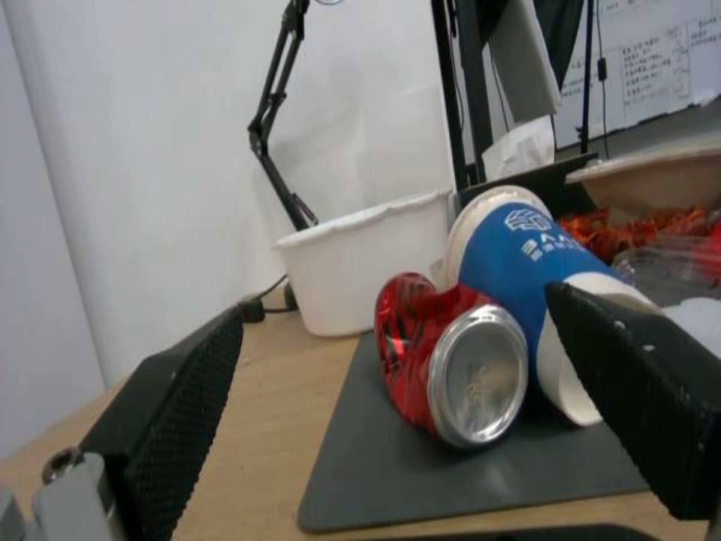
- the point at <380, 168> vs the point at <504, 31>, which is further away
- The point at <504, 31>.
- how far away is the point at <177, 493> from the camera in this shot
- Approx. 3.4 inches.
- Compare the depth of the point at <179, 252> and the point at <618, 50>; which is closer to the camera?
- The point at <179, 252>.
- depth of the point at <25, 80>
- Approx. 32.2 inches.
